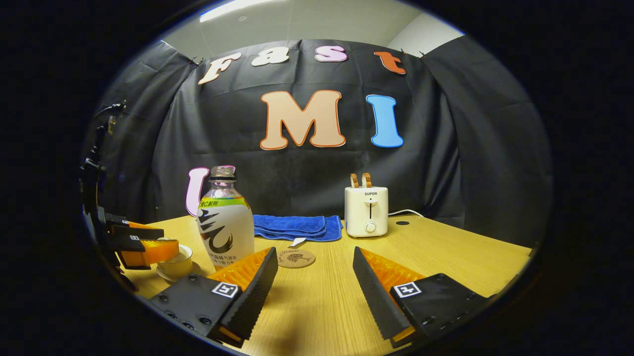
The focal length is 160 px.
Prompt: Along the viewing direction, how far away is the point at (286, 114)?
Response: Approx. 68.3cm

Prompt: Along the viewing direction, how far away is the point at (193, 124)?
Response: Approx. 70.8cm

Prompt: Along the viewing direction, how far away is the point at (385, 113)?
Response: Approx. 68.4cm

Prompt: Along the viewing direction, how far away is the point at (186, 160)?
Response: Approx. 71.5cm

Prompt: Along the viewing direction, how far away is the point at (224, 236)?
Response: Approx. 12.7cm

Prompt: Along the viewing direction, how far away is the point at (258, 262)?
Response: Approx. 11.6cm

